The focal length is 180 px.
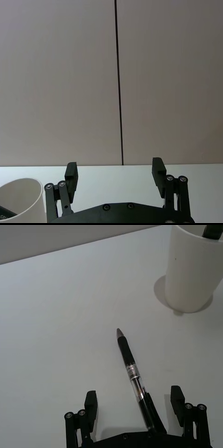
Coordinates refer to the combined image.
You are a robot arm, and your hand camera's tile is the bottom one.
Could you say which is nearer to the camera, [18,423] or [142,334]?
[18,423]

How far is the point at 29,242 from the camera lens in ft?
1.105

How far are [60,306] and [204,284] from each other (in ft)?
0.631

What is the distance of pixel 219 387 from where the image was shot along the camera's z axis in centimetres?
20.1

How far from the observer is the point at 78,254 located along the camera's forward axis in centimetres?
34.2

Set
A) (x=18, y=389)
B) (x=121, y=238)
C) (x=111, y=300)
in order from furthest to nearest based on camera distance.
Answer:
1. (x=121, y=238)
2. (x=111, y=300)
3. (x=18, y=389)

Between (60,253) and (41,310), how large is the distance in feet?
0.463

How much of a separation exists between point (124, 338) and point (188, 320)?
3.80 inches

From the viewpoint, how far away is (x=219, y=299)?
0.882 feet

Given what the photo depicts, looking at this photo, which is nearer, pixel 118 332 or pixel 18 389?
pixel 18 389

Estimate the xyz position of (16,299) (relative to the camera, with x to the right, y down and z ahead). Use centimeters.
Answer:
(-13.8, -5.3, 27.5)

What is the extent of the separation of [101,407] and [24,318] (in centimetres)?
16.0

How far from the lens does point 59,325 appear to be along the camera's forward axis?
0.813 feet

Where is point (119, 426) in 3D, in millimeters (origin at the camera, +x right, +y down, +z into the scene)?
(8, 90, 183)

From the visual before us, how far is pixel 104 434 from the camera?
0.586 ft

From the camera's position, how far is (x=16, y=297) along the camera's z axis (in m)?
0.278

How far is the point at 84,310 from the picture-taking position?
0.262 meters

